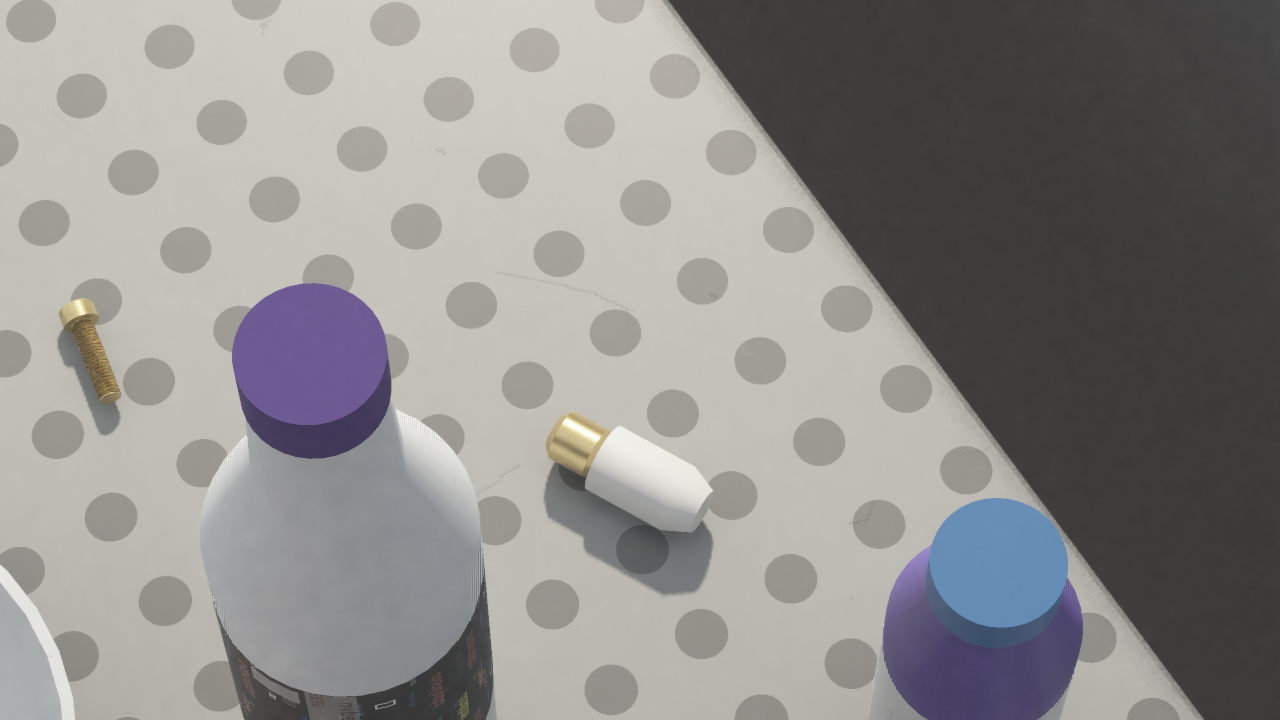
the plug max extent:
4.4 centimeters
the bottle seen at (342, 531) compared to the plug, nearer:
The bottle
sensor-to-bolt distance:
103.7 centimeters
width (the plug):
1.8 centimeters
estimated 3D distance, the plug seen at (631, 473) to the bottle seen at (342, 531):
18.7 centimeters
